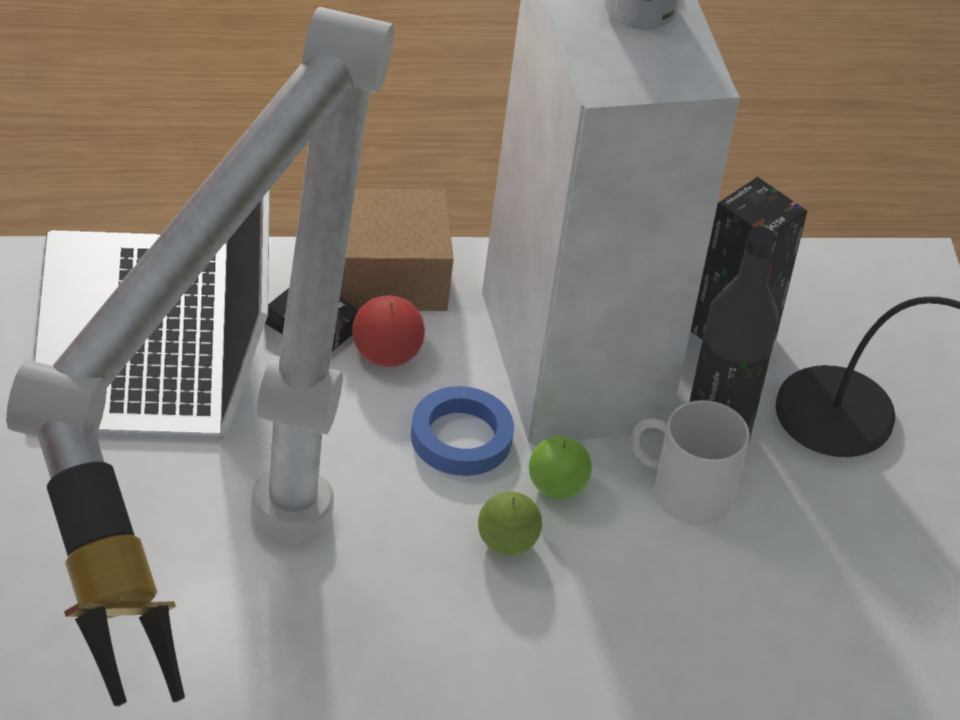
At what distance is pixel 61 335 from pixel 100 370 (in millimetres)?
610

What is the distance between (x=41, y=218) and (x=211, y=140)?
1.060 ft

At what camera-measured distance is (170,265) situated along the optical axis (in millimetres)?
2508

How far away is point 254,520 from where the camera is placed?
2.914m

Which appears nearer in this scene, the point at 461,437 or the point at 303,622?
the point at 303,622

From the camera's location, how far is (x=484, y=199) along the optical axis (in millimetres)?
4336

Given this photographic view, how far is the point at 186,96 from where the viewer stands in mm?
4441

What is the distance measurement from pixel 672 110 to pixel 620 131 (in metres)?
0.056

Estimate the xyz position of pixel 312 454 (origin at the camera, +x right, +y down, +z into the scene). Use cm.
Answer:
(-17.4, 9.8, 284.2)

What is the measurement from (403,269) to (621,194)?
0.410 metres

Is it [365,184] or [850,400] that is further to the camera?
[365,184]

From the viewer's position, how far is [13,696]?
2737 mm

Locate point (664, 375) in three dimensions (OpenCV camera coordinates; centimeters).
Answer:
(20.3, 1.7, 300.9)

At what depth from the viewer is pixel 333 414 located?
281.7 cm

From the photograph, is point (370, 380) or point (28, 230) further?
point (28, 230)

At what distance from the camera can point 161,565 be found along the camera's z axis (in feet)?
9.427

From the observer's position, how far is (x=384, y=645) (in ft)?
9.276
